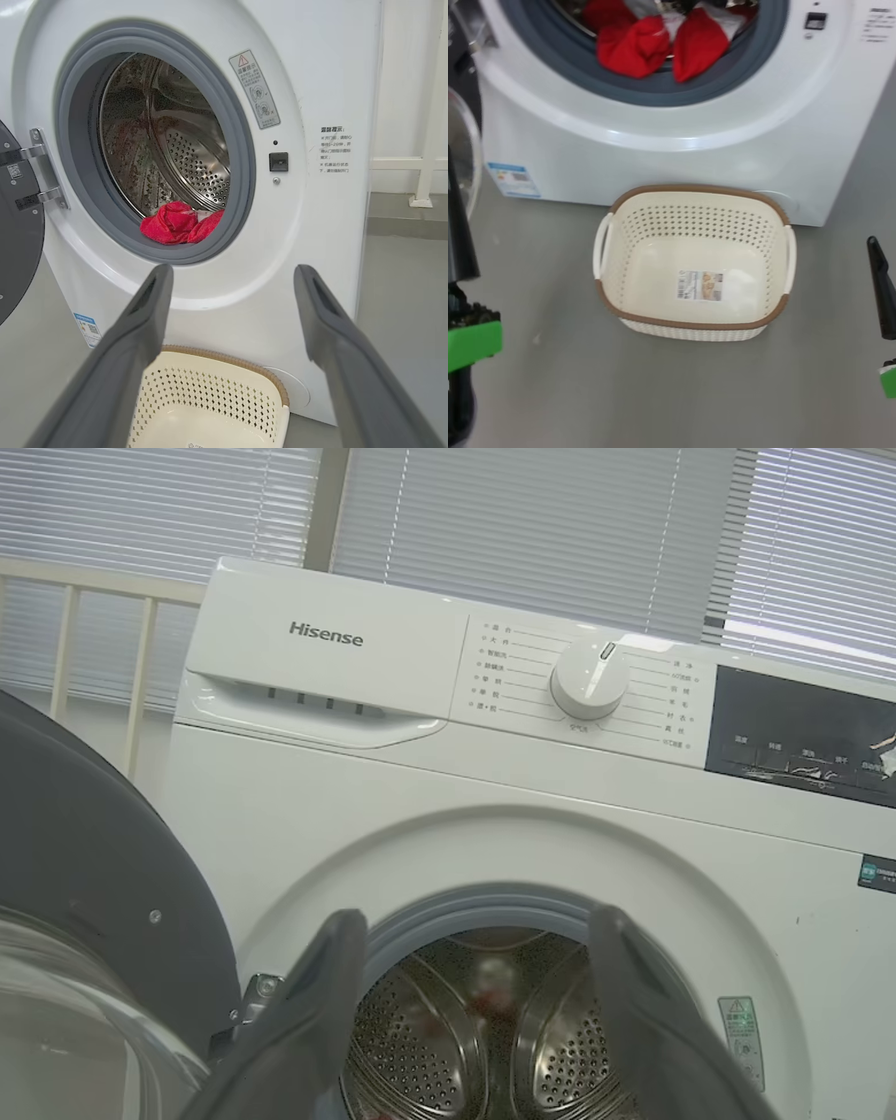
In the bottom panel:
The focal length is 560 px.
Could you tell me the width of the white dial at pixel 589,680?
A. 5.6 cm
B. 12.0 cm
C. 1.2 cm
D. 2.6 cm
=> A.
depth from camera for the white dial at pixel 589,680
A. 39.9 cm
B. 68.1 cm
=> A.
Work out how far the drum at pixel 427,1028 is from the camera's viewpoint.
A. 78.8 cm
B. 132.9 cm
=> A.
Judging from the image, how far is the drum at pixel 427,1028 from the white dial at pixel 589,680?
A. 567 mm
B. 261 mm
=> A.
